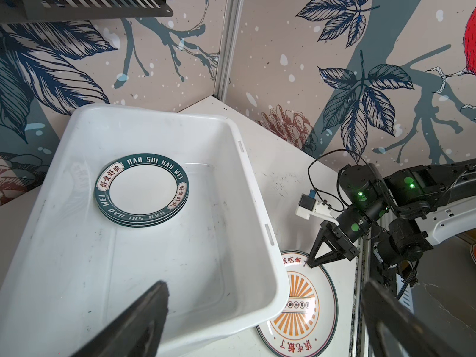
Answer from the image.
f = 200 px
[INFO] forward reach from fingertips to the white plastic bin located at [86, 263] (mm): 187
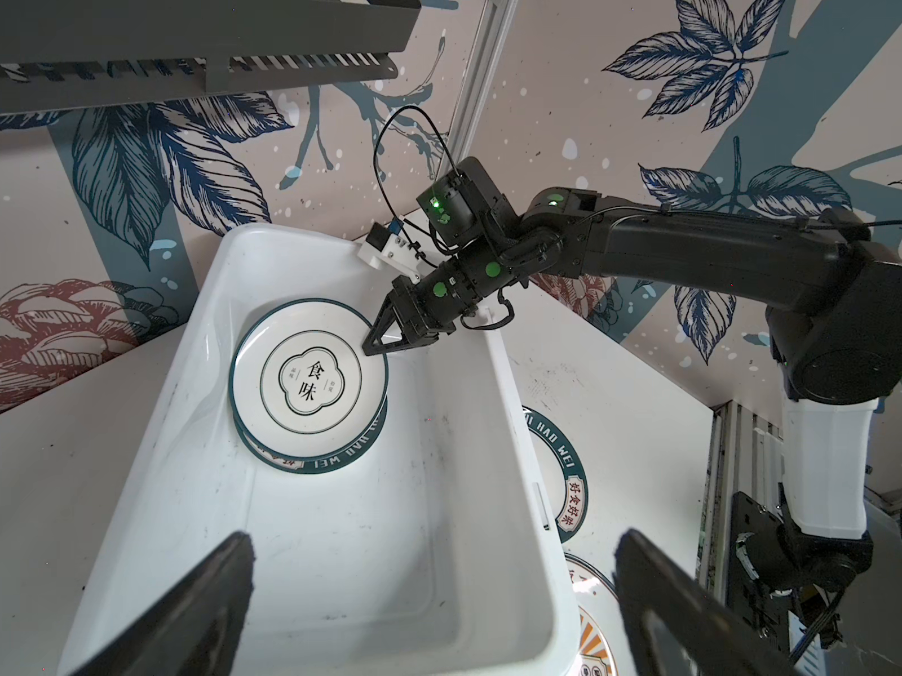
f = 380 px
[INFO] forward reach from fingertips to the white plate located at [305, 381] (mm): 341
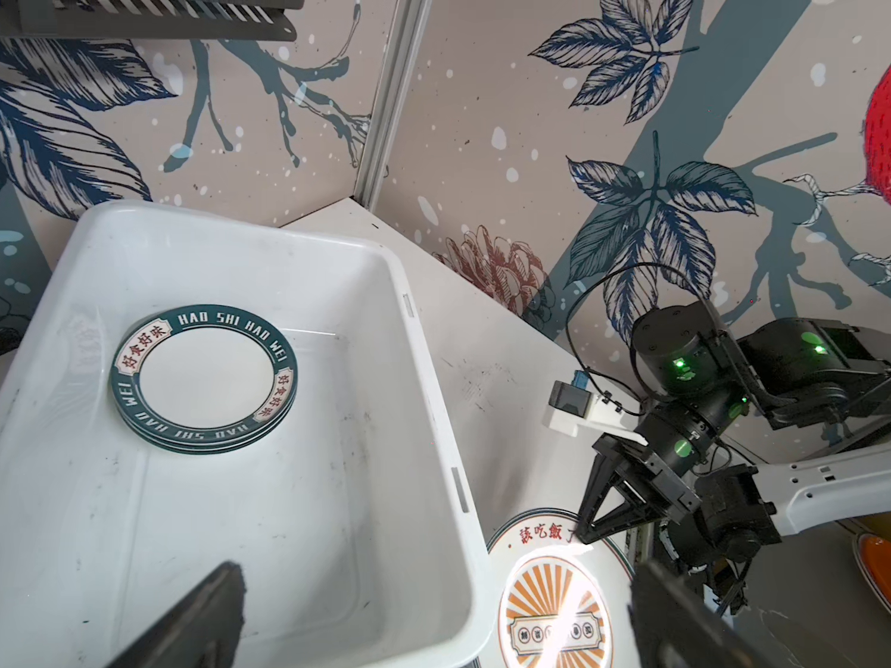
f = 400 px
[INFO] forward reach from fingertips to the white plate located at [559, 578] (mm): 188
